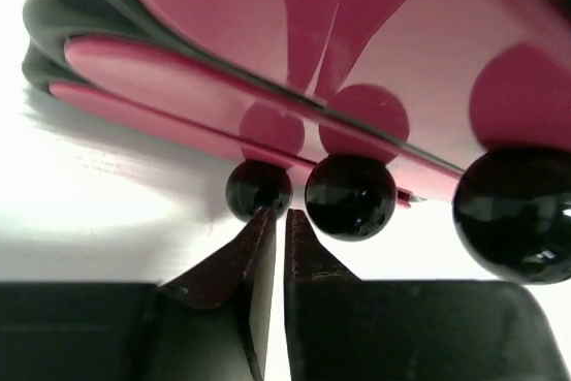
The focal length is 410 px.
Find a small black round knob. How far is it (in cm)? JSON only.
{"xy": [532, 209], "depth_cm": 7.5}
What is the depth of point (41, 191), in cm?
16.7
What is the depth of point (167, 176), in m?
0.196
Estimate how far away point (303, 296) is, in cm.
3.3
